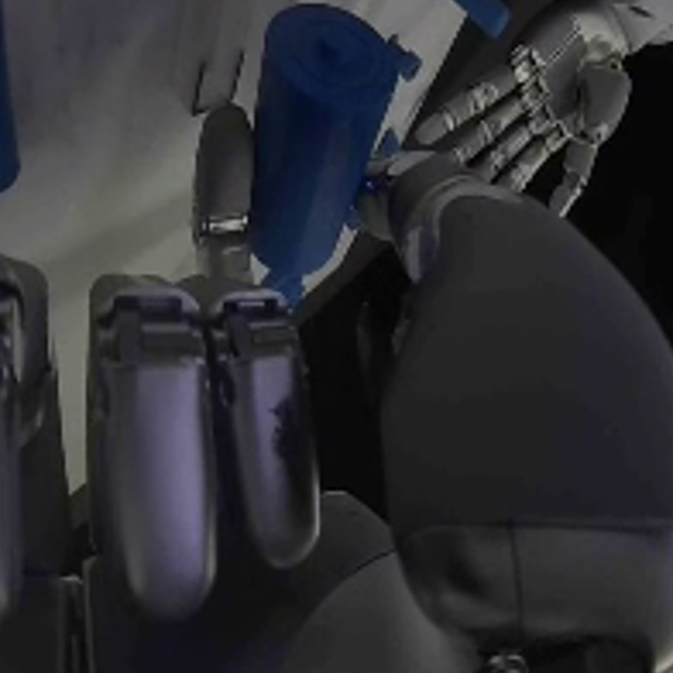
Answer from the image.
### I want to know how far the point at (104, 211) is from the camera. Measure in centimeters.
15.0 centimeters

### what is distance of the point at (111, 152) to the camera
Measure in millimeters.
134 millimeters

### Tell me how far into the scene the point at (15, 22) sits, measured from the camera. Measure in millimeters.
78 millimeters

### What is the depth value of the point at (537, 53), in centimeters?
31.1 centimeters

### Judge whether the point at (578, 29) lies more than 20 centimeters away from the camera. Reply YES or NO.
YES

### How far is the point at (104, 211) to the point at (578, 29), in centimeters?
36.5 centimeters

